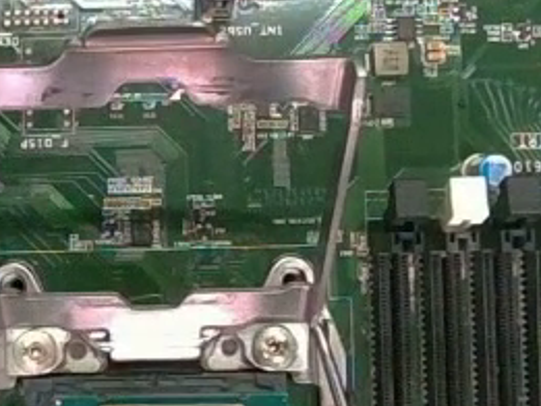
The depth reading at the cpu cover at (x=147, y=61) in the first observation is 16.6 cm.
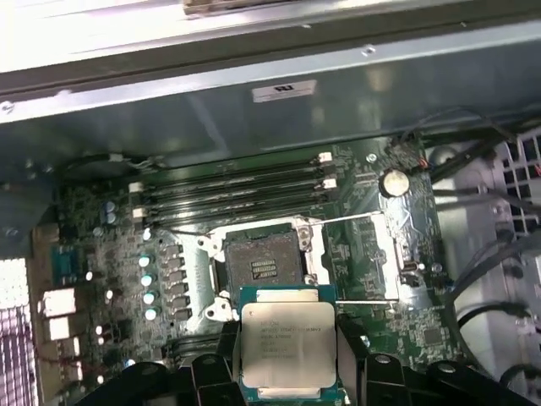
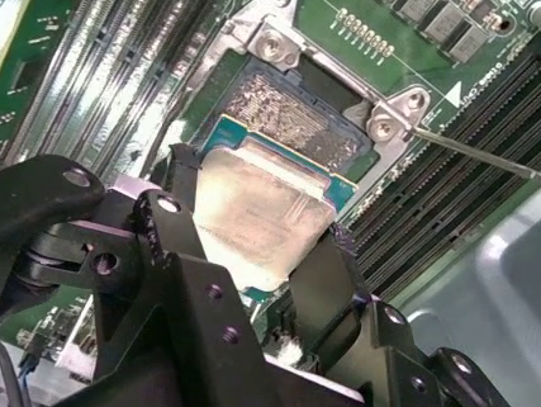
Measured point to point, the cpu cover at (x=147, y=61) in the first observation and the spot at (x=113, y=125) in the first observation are 1.5 cm apart.
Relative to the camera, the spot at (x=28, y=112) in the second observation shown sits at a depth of 12.5 cm.
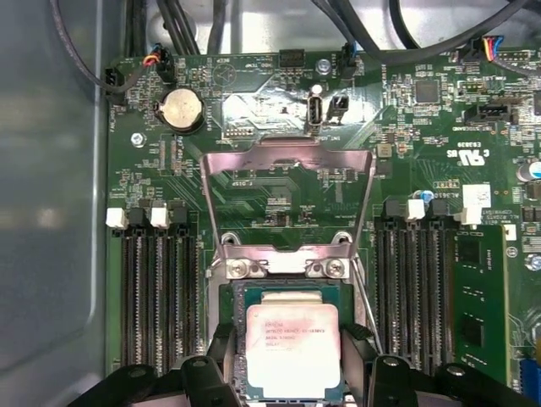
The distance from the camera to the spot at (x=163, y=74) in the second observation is 12.5 cm.
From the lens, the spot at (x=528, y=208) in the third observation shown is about 19.8 cm away.
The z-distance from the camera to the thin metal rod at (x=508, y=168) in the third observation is 13.5 cm.
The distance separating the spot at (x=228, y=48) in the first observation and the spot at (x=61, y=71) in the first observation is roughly 3.4 cm.
